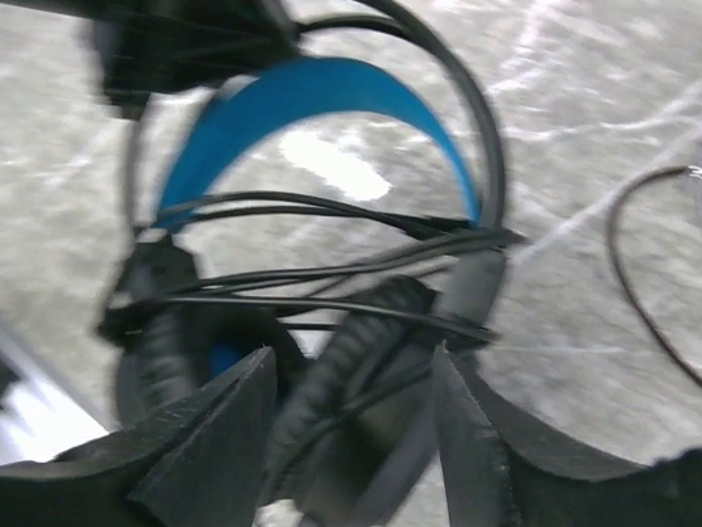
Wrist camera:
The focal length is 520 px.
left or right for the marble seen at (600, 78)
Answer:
right
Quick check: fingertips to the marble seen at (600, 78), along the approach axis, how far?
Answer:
about 24.8 centimetres
